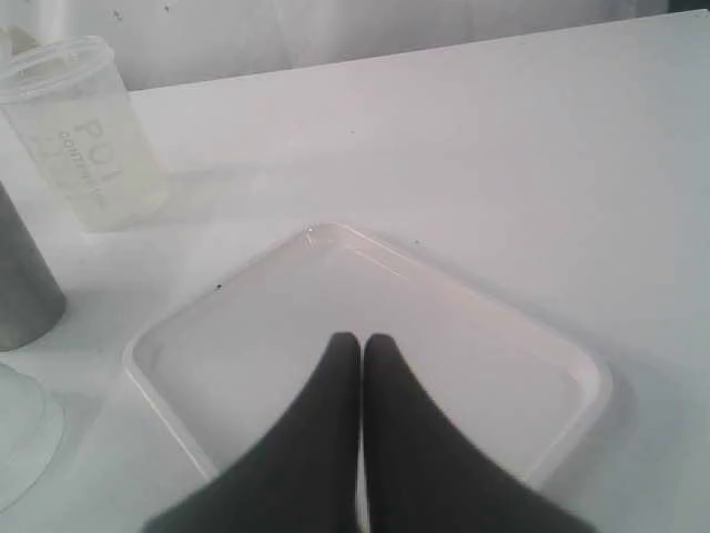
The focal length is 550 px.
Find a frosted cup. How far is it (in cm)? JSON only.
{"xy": [85, 133], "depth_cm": 43.6}
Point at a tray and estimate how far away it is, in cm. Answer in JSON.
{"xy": [222, 345], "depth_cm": 34.9}
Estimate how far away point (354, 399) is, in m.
0.090
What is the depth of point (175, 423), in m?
0.297
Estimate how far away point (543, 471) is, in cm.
24.8
